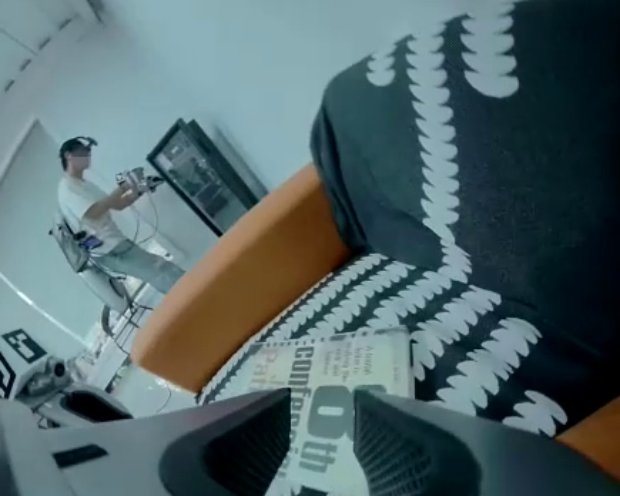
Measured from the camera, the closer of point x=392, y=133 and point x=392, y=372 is point x=392, y=372.
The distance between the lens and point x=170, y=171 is 1298 millimetres.
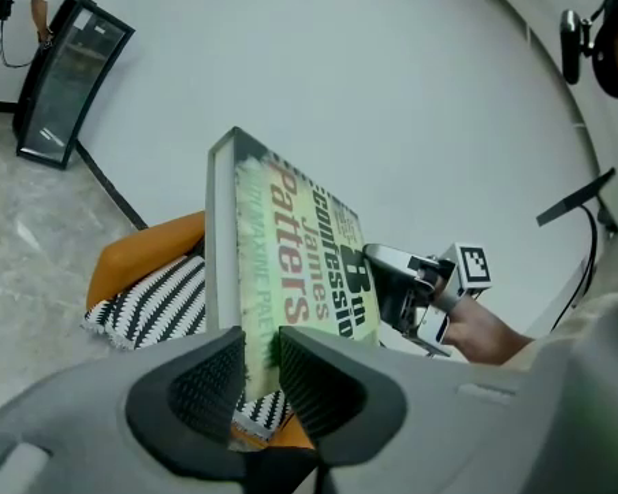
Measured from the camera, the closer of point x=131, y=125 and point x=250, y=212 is point x=250, y=212.
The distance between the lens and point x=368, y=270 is 288 millimetres.
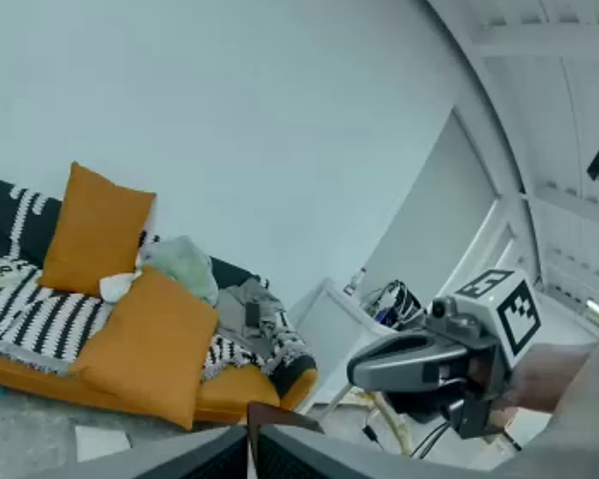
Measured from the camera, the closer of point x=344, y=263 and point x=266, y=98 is point x=266, y=98.
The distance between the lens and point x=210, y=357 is 921 millimetres.
